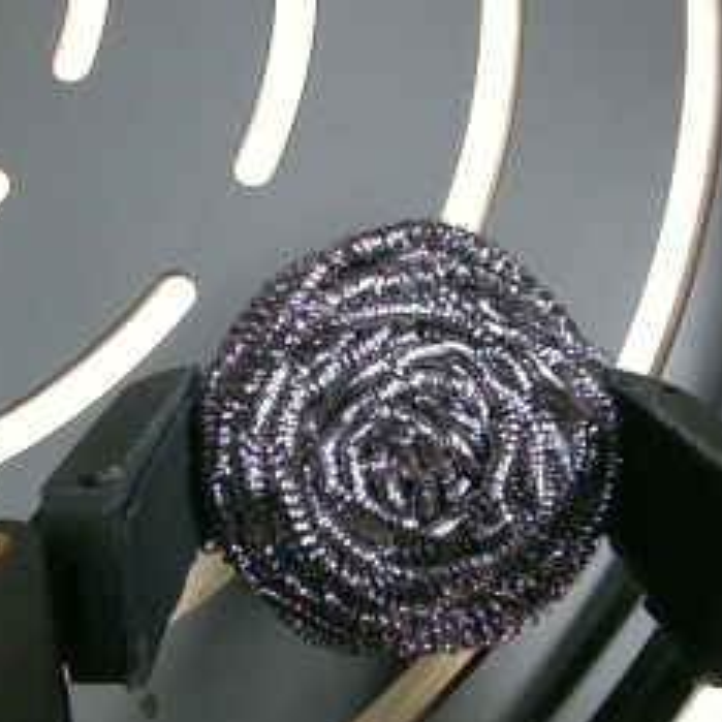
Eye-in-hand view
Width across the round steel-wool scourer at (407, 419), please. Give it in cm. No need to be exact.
Something like 5 cm.
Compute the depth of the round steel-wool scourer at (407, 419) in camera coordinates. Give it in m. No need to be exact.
Roughly 0.07 m from the viewpoint.
